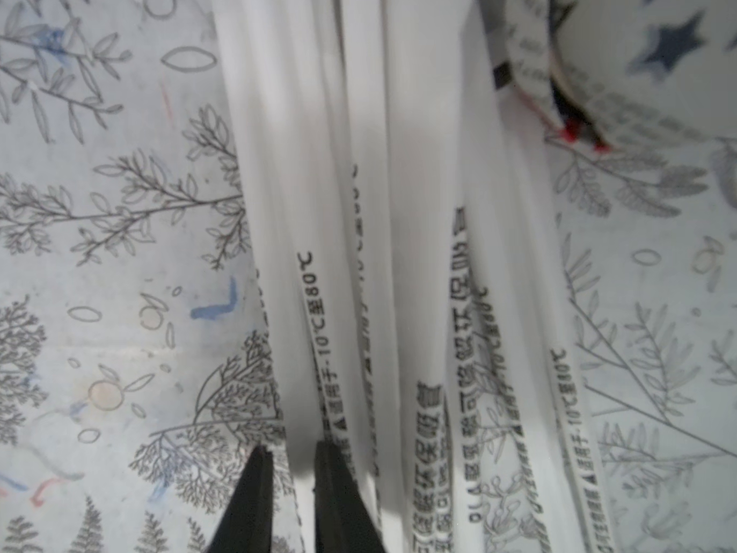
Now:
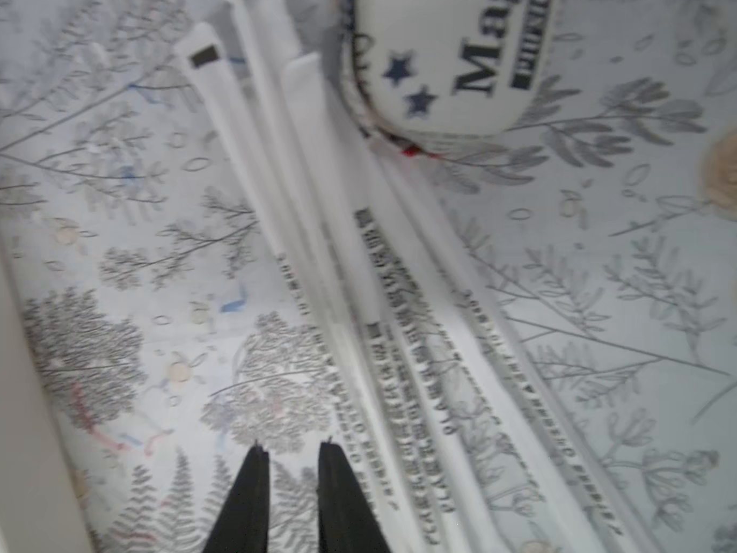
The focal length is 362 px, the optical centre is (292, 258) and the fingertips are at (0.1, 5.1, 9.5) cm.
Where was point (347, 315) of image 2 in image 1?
[393, 361]
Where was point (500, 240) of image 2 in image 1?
[610, 286]
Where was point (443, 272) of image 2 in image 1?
[539, 320]
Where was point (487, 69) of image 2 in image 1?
out of view
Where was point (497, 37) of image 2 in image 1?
out of view
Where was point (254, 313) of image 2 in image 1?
[244, 327]
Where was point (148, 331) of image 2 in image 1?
[57, 327]
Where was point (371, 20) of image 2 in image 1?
out of view
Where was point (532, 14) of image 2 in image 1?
out of view
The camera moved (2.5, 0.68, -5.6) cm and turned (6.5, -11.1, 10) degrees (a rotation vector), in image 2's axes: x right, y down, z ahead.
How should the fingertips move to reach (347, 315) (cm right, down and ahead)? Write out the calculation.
Match in image 1: (393, 361)
Lens distortion: small
Corrected for the turn = (393, 361) rotated by (-6.5, 11.1, -10) degrees = (503, 389)
Parallax in x = 503 − 347 = 156 px
Pixels from centre = 503 − 292 = 211 px
Depth = (focal length × move right − pixels from centre × move ahead) ÷ parallax = (362 × 2.5 − 211 × (-5.6)) ÷ 156 = (905 − (-1181.6)) ÷ 156 = 2086.6 ÷ 156 = 13.4 cm
Right of the camera ≈ 2.0 cm
Down from the camera ≈ 1.9 cm
From the fingertips = (right, down, depth) − fingertips = (2.0, 1.9, 13.4) − (0.1, 5.1, 9.5) = (1.9, -3.2, 3.9) cm
Would closing now pinch that exact spot? no
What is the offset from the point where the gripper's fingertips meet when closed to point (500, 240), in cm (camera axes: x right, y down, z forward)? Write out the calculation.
Match in image 1: (610, 286)
Lens distortion: small
Corrected for the turn = (610, 286) rotated by (-6.5, 11.1, -10) degrees = (769, 262)
Parallax in x = 769 − 500 = 269 px
Pixels from centre = 769 − 292 = 477 px
Depth = (focal length × move right − pixels from centre × move ahead) ÷ parallax = (362 × 2.5 − 477 × (-5.6)) ÷ 269 = (905 − (-2671.2)) ÷ 269 = 3576.2 ÷ 269 = 13.3 cm
Right of the camera = (x − centre x) × depth ÷ focal length = (500 − 292) × 13.3 ÷ 362 = 7.6 cm
Down from the camera = (y − centre y) × depth ÷ focal length = (240 − 258) × 13.3 ÷ 362 = -0.7 cm
From the fingertips = (right, down, depth) − fingertips = (7.6, -0.7, 13.3) − (0.1, 5.1, 9.5) = (7.5, -5.8, 3.8) cm
Would closing now pinch that exact spot? no
